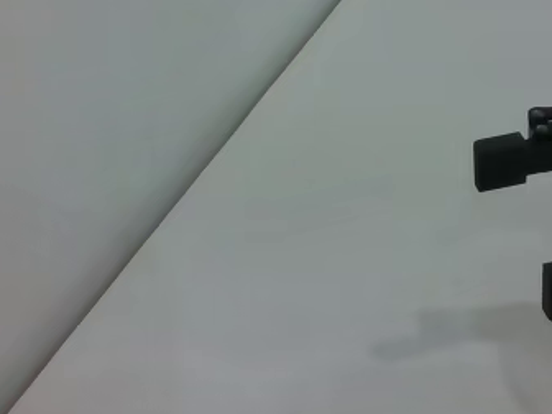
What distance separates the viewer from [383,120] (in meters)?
0.54

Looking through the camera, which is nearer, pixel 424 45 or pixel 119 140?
pixel 119 140

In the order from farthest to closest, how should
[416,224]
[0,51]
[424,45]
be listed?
[424,45], [416,224], [0,51]

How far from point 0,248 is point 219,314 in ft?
0.32

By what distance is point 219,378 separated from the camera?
0.41m

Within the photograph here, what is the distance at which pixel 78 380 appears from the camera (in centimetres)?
42.0

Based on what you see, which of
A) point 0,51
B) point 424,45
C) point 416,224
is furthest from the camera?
point 424,45

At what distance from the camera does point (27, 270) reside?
0.45 metres

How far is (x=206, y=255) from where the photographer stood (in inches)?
18.58

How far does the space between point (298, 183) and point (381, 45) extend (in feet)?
0.46

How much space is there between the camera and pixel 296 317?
1.420 ft

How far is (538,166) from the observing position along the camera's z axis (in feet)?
0.97

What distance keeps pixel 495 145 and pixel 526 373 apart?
0.14 meters

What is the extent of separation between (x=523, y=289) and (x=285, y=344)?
0.341 ft

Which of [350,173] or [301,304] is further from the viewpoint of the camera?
[350,173]

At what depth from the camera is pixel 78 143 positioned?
0.46 metres

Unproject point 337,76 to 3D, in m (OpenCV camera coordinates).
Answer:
(0.036, -0.076, 0.579)

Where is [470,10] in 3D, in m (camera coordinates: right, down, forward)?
(0.122, -0.123, 0.620)

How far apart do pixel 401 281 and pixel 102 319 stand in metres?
0.13

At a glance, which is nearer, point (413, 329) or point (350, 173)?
point (413, 329)

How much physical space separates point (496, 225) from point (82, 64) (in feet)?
0.67

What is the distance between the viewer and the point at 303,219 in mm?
483

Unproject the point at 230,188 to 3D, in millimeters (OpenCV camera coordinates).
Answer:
(-23, -10, 509)
